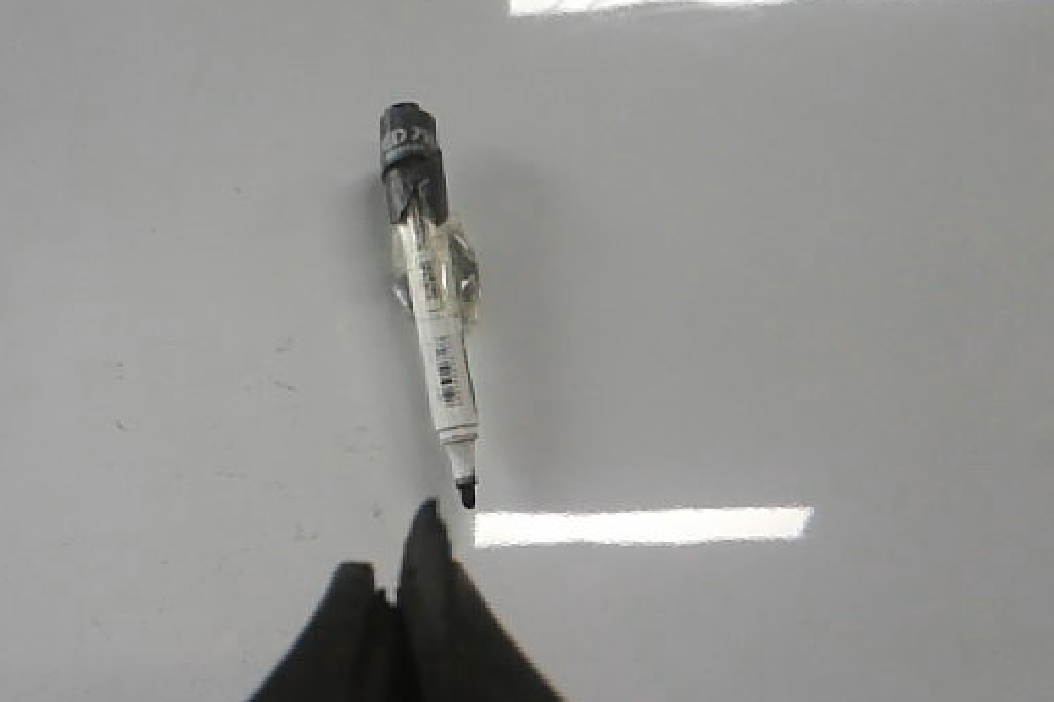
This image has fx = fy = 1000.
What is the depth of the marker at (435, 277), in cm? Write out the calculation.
Real span ≈ 13.0 cm
Opposite edges: (416, 105), (460, 497)
Span in pixels = √((460 - 416)² + (497 - 105)²) = 394 px
Distance from the camera = focal length · real span / span in pixels = 1000 · 13.0 / 394 = 33.0 cm
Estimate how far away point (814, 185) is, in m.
0.355
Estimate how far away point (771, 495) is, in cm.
33.7
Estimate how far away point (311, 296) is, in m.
0.351
